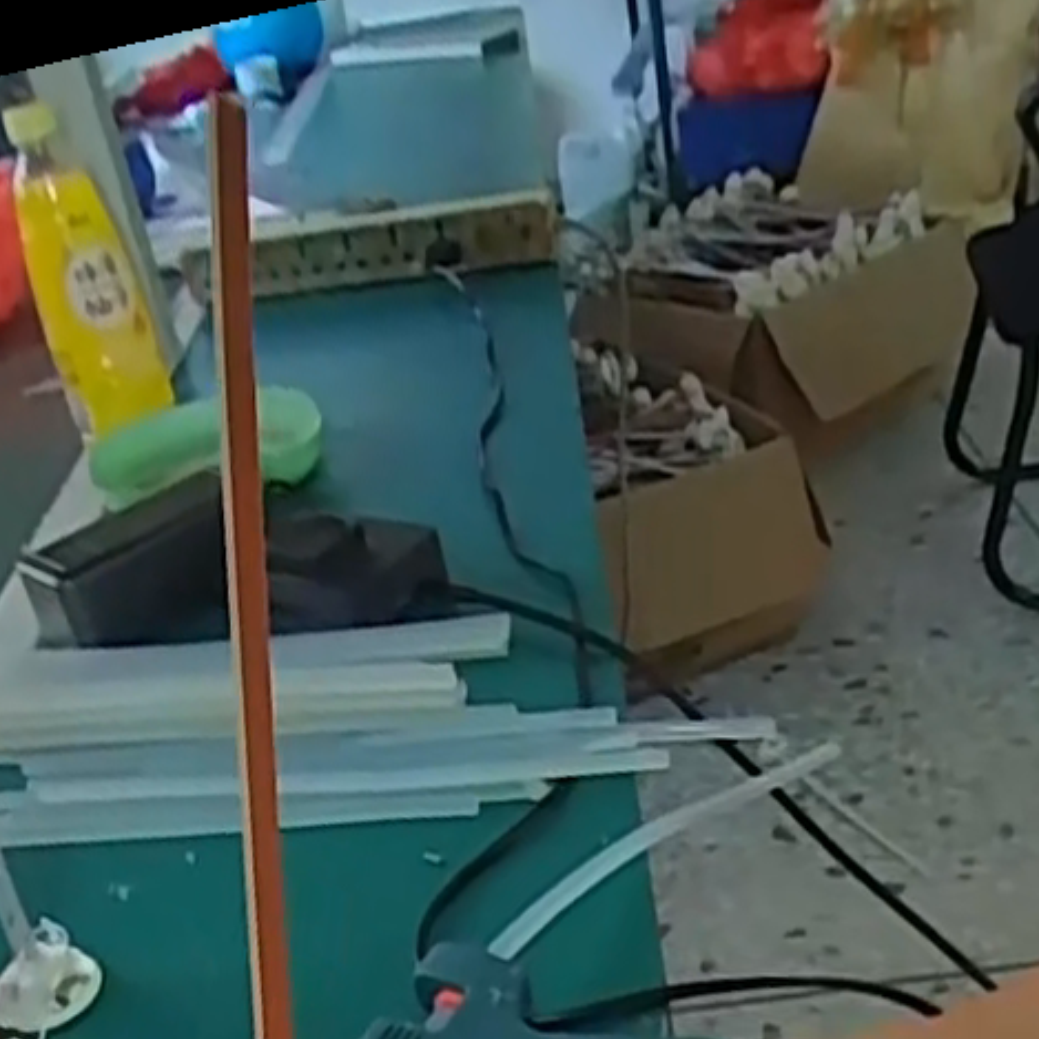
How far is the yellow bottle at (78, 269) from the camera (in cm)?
90.9
